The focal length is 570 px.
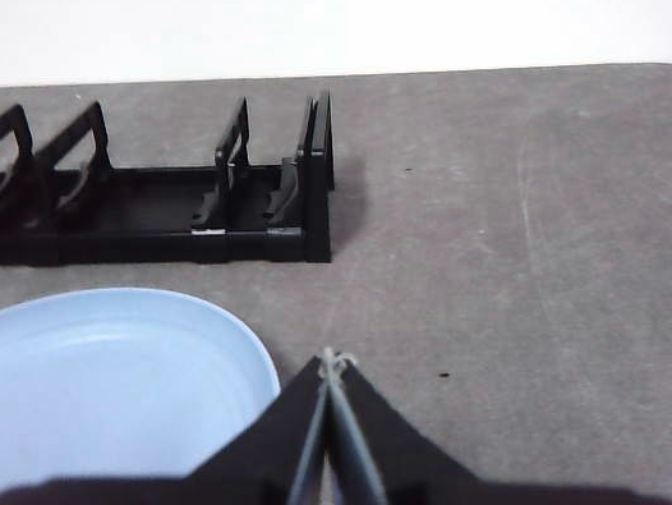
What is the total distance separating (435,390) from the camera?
0.281 meters

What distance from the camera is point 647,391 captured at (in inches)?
10.83

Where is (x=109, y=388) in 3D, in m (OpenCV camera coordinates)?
(-0.115, 0.069, 0.292)

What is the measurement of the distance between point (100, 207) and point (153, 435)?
231mm

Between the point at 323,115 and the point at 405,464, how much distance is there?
340 mm

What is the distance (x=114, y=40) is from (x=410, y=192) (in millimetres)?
466

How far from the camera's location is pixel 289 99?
0.659 metres

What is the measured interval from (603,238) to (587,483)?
0.199m

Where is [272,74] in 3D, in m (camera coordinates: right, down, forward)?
(-0.080, -0.224, 0.729)

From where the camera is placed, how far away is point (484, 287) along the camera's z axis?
1.147ft

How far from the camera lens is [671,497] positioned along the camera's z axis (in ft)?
0.752

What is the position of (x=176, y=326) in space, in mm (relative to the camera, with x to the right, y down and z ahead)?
(-89, 41, 320)

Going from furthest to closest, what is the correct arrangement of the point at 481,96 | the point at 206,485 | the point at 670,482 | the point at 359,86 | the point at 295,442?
the point at 359,86, the point at 481,96, the point at 670,482, the point at 295,442, the point at 206,485

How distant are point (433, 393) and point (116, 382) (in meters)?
0.160

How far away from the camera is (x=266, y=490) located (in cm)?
6.0

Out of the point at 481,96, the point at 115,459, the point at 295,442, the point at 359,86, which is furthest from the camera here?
the point at 359,86

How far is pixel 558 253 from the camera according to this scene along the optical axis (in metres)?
0.375

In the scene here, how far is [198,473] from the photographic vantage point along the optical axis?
78 millimetres

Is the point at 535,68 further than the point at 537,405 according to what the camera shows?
Yes

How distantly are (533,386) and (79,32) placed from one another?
67.4 centimetres

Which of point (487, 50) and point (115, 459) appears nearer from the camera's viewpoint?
point (115, 459)

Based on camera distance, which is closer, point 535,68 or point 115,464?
point 115,464

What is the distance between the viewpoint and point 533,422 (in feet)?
0.862
